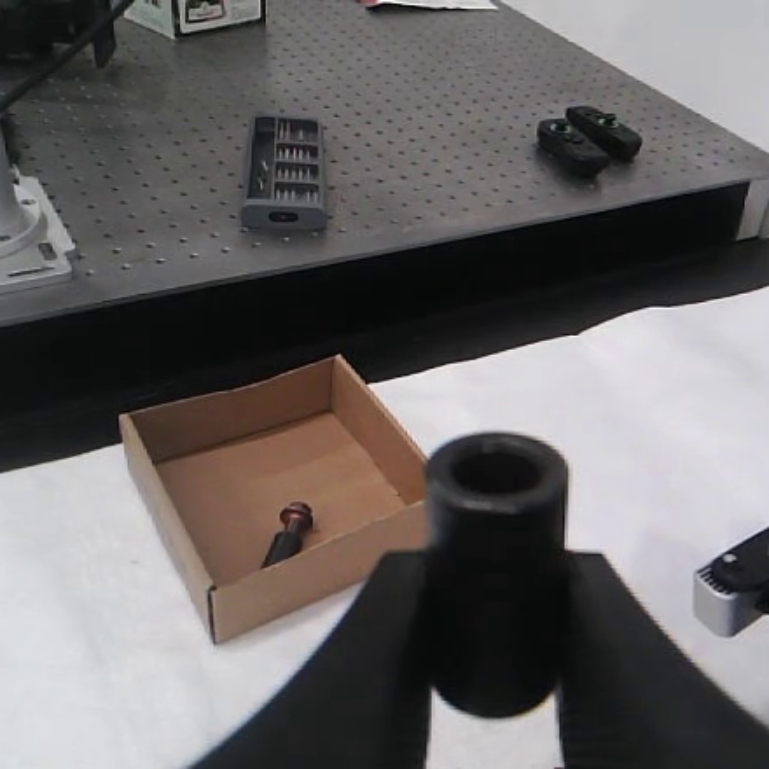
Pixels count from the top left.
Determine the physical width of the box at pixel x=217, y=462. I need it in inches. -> Somewhere near 6.1 in.
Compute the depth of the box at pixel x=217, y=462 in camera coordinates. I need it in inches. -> 22.5 in from the camera.
